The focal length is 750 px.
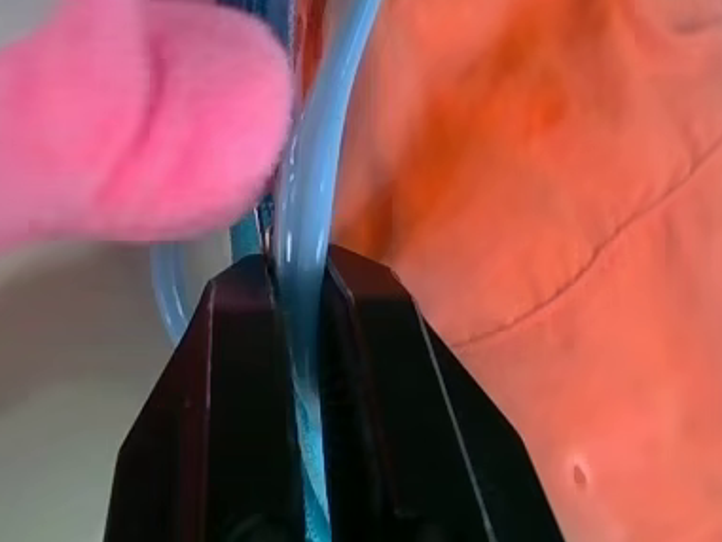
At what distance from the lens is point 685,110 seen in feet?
0.501

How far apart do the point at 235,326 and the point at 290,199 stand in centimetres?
2.3

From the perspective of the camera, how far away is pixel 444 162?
119 mm

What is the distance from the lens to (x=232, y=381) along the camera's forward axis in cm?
6.7

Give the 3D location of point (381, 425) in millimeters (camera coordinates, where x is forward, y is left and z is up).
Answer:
(66, -2, -13)

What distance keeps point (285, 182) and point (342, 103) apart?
0.046 feet

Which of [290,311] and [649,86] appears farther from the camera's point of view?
[649,86]

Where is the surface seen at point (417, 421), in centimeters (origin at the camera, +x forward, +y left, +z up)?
(6.7, -0.5, -1.3)

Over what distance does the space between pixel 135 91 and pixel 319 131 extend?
0.97 inches

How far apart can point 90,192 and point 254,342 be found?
0.028 meters

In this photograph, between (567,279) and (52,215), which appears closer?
(52,215)

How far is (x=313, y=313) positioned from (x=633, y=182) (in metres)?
0.080

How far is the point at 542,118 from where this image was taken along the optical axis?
5.15 inches

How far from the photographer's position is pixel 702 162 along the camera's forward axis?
154 mm

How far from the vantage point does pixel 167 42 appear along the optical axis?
8.6cm

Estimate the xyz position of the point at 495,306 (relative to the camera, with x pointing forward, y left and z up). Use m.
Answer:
(0.122, -0.021, -0.005)

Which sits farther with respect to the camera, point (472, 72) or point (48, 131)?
point (472, 72)

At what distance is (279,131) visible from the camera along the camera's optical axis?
0.084 m

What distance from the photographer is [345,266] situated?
0.288ft

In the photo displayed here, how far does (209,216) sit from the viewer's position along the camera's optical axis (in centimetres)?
8.3
